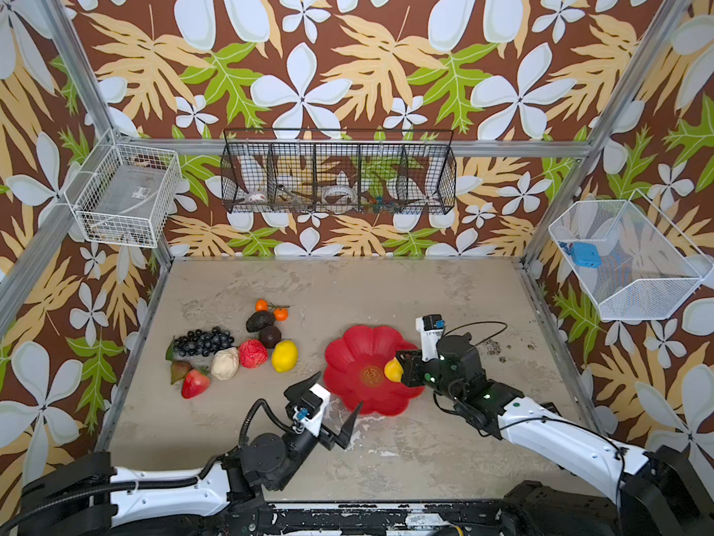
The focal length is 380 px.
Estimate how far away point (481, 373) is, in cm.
64.8
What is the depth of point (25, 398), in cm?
67.3
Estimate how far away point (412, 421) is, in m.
0.899
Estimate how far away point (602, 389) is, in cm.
93.3
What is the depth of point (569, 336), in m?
1.070
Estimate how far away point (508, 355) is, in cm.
101.1
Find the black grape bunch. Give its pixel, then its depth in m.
(196, 342), 0.974 m
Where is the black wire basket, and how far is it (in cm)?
(414, 169), 98.1 cm
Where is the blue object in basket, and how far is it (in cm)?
(583, 254), 87.4 cm
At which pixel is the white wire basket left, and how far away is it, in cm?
(125, 194), 86.9 cm
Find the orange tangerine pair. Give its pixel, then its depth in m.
(281, 312), 1.058 m
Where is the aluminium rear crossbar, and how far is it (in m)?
(149, 145), 0.928 m
